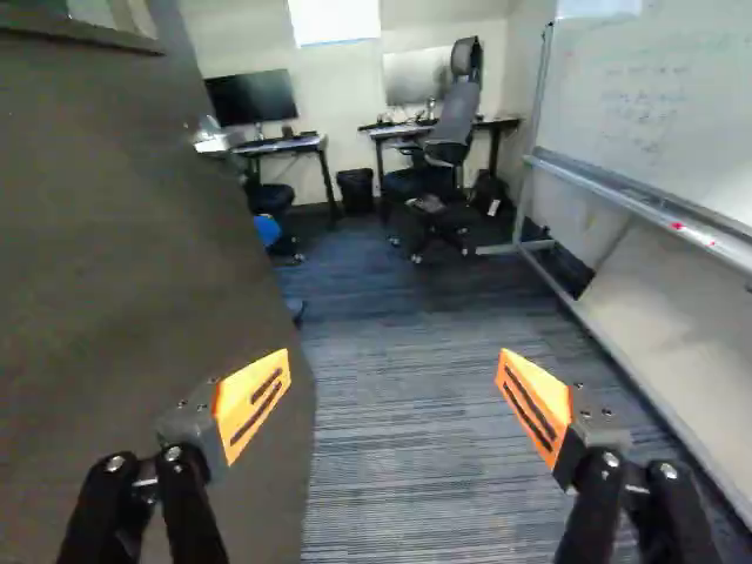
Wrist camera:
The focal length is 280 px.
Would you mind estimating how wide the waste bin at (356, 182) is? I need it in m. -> 0.310m
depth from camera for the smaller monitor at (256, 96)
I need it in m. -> 2.434m
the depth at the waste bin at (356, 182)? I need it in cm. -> 276.9cm
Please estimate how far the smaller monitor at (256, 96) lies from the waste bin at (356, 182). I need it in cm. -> 110.1cm
